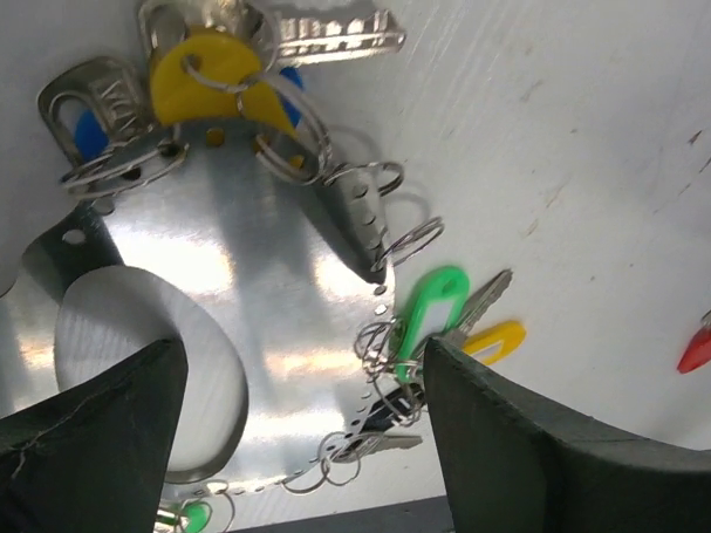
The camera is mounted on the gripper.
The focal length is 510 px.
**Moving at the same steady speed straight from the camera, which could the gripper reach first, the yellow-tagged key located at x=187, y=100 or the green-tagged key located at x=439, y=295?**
The yellow-tagged key

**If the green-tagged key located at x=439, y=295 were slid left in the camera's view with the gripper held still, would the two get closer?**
Yes

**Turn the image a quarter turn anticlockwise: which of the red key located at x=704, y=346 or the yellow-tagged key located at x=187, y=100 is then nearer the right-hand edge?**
The red key

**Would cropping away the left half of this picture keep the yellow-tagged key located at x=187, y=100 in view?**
No

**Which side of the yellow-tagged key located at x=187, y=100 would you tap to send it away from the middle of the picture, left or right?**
Right

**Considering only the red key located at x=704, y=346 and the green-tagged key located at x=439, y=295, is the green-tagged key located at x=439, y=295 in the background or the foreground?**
The foreground

